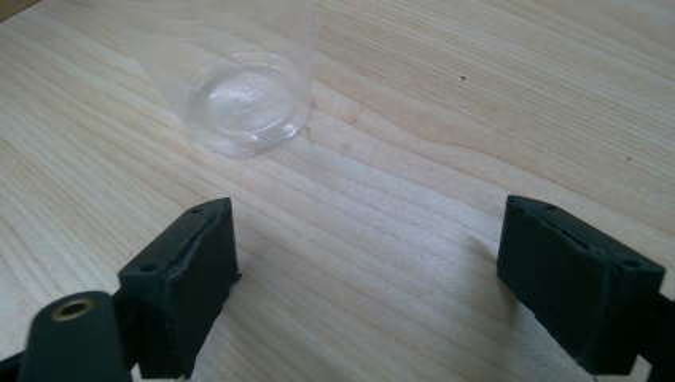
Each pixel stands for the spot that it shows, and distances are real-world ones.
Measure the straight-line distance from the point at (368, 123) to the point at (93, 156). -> 100mm.
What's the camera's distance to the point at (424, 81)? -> 140mm.
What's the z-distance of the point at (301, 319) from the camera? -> 96mm.
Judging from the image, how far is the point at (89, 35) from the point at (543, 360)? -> 212mm.
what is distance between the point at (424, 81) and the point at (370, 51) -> 28mm.
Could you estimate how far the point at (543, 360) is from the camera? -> 91mm.
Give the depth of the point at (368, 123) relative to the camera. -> 130mm.
